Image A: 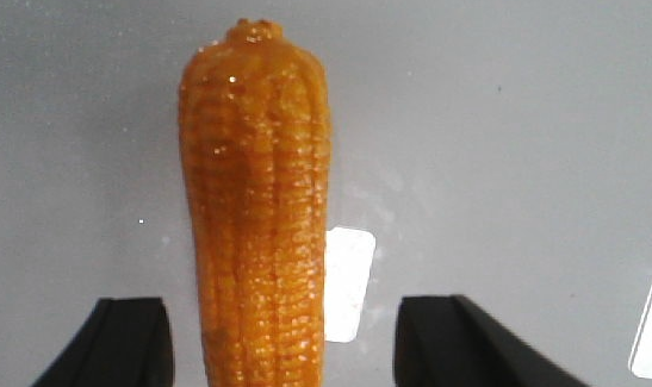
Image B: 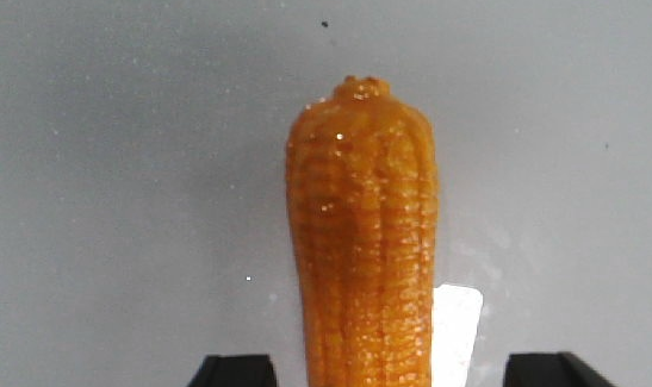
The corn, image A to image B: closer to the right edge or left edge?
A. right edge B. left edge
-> A. right edge
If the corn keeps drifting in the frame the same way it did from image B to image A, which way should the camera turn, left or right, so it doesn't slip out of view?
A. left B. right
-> A. left
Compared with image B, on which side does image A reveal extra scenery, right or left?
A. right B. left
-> A. right
